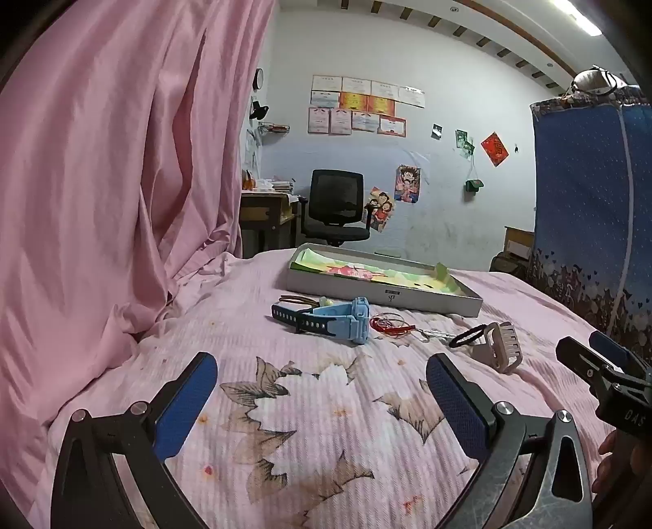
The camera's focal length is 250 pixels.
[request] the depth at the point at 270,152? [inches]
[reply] I'd say 81.6 in.
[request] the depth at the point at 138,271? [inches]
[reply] I'd say 15.6 in.
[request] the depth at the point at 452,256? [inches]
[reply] I'd say 94.4 in.
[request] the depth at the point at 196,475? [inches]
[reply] I'd say 4.1 in.
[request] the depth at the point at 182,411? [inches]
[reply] I'd say 2.9 in.
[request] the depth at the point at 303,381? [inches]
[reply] I'd say 7.0 in.
